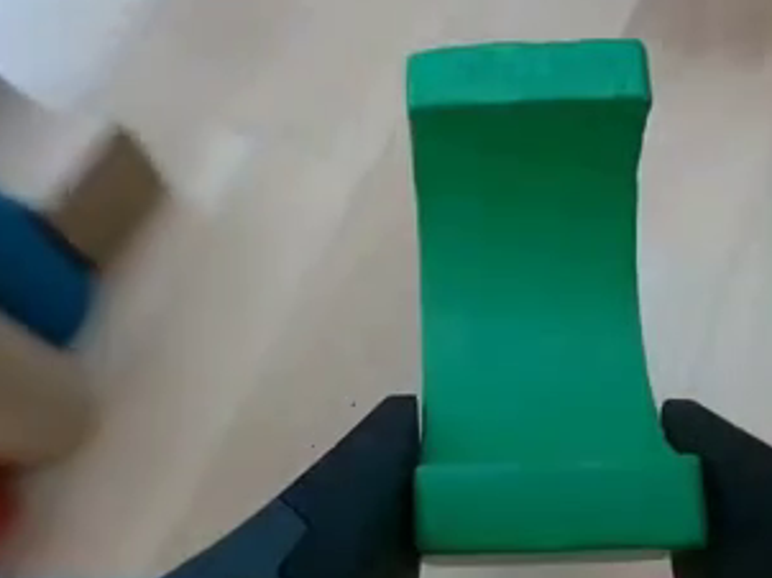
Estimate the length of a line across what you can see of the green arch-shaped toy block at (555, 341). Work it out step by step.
Physical size ≈ 5.5 cm
Edge pixels: (548, 45), (560, 551)
Size in the image = √((560 − 548)² + (551 − 45)²) = 506 px
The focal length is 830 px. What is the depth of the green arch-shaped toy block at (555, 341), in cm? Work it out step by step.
Depth = focal length × physical size ÷ size in the image = 830 × 5.5 ÷ 506 = 9.0 cm
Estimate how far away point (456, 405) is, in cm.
9.3
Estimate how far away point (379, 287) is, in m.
0.202
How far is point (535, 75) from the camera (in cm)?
9.3
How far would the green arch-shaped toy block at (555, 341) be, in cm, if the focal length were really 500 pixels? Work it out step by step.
Depth = focal length × physical size ÷ size in the image = 500 × 5.5 ÷ 506 = 5.4 cm
